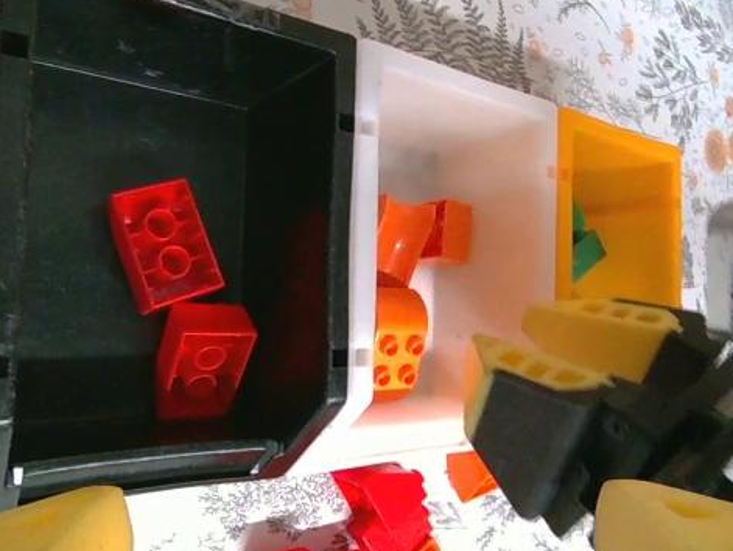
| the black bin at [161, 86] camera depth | 10.3 inches. |
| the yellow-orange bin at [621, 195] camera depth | 15.3 inches. |
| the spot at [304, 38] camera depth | 8.7 inches. |
